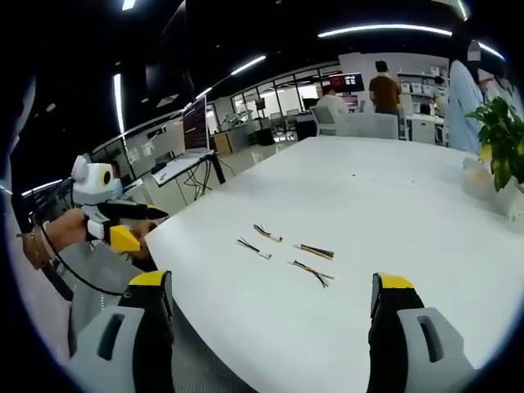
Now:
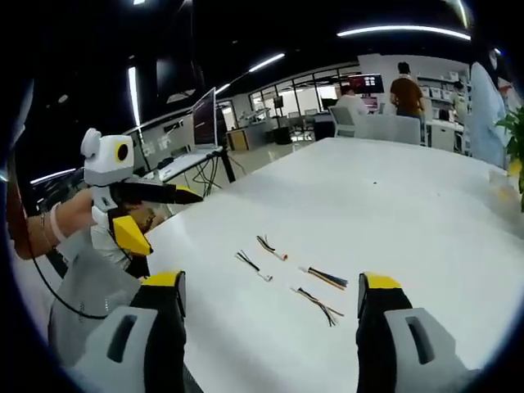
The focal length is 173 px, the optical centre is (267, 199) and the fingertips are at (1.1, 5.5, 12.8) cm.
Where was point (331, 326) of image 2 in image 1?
[324, 287]
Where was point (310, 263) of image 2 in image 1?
[302, 241]
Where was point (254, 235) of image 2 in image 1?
[251, 224]
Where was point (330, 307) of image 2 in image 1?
[322, 273]
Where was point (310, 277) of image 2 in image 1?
[304, 252]
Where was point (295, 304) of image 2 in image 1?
[291, 273]
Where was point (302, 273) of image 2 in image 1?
[296, 250]
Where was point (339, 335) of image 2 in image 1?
[332, 294]
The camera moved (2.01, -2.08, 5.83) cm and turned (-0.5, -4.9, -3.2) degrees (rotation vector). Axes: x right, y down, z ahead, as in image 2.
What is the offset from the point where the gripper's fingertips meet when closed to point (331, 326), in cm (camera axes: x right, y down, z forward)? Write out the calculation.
Same point in image 1: (324, 287)
Lens distortion: too large to triangulate
Depth ≈ 16.4 cm
Right of the camera ≈ 8.0 cm
Down from the camera ≈ 16.1 cm
Offset = (right, down, depth) − fingertips = (8.0, 16.1, 16.4) − (1.1, 5.5, 12.8) = (6.9, 10.6, 3.6) cm
Would closing now pinch that exact spot? no
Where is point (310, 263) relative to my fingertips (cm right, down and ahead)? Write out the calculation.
Same point in image 1: (302, 241)
Lens distortion: too large to triangulate
Depth ≈ 26.9 cm
Right of the camera ≈ 7.3 cm
Down from the camera ≈ 10.7 cm
Offset = (right, down, depth) − fingertips = (7.3, 10.7, 26.9) − (1.1, 5.5, 12.8) = (6.2, 5.2, 14.1) cm
Would closing now pinch that exact spot? no
